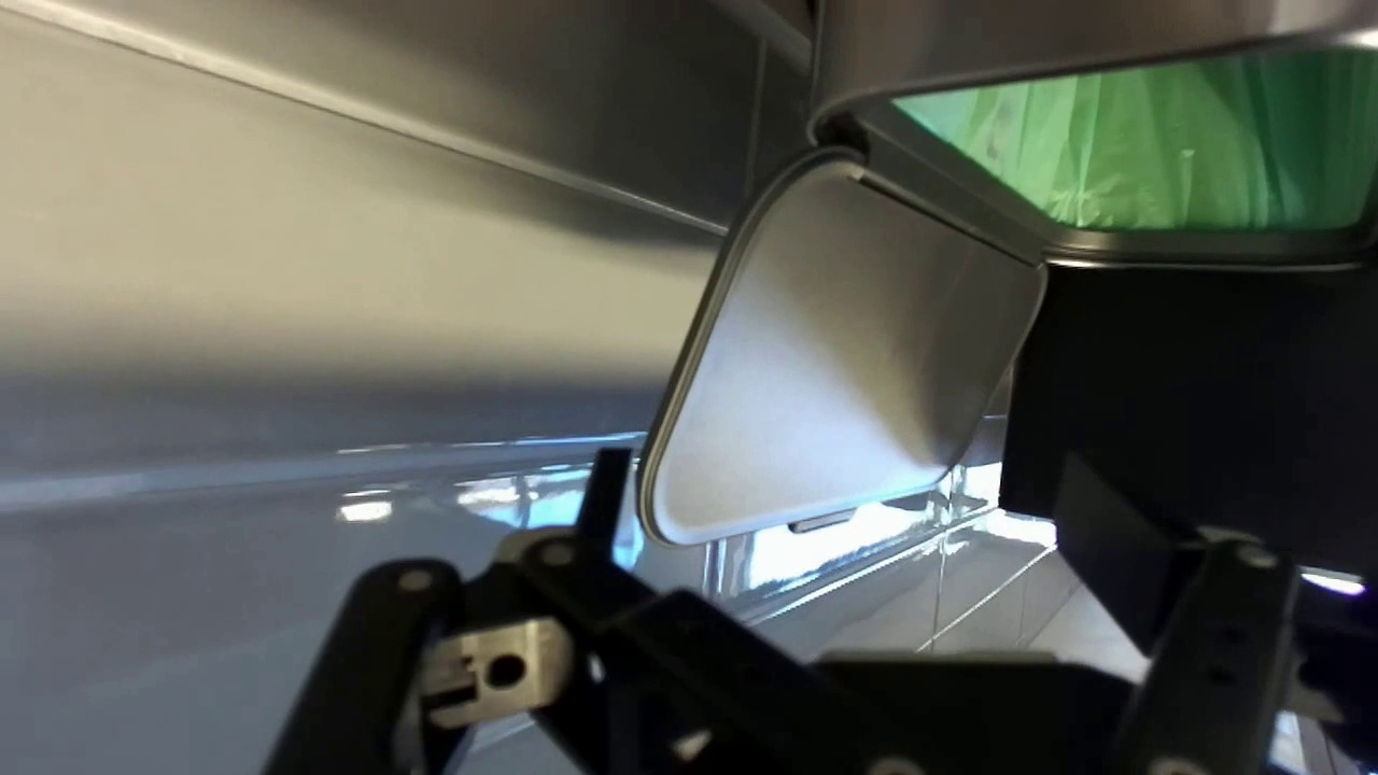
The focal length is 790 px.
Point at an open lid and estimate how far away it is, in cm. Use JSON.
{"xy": [830, 367], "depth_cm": 24.2}
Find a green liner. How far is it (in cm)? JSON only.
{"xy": [1163, 152], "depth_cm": 31.5}
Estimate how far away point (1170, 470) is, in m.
0.342
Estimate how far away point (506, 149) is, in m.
0.266
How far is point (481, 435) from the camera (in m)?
0.280
